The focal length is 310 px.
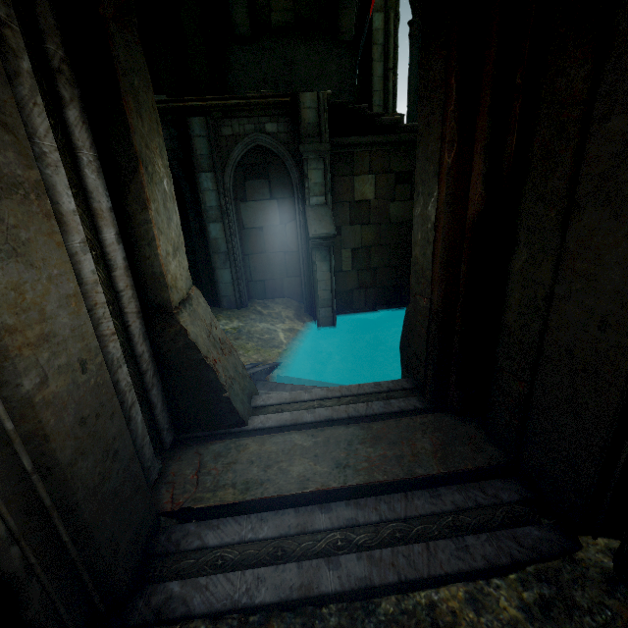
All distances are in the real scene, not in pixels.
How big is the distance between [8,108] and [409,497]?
9.14ft

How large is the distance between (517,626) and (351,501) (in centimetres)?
95

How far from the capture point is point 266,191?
9016 millimetres

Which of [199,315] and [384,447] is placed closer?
[384,447]

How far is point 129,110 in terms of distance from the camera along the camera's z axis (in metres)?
1.96

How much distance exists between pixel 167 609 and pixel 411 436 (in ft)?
6.12

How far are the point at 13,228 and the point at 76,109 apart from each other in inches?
43.7

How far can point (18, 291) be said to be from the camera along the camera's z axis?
3.74 feet

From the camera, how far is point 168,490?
7.23 ft

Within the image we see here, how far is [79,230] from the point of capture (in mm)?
1727

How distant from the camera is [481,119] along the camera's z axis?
205 centimetres

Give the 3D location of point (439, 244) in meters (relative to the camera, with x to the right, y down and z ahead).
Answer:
(0.96, -0.53, 2.41)

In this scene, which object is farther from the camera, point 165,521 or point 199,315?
point 199,315

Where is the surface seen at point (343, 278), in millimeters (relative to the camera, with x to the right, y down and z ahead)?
(938, -1123, 9844)

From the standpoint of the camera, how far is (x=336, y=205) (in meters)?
9.06

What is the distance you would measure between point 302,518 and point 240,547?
1.28 feet

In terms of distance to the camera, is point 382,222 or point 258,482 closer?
point 258,482

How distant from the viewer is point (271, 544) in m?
1.87

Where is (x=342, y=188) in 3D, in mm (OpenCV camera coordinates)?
(822, -3555, 8922)

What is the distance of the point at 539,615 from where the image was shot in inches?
59.9

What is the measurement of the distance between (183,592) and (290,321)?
311 inches

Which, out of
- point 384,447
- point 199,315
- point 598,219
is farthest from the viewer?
point 199,315

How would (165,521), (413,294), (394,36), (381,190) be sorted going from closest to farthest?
(165,521) < (413,294) < (381,190) < (394,36)
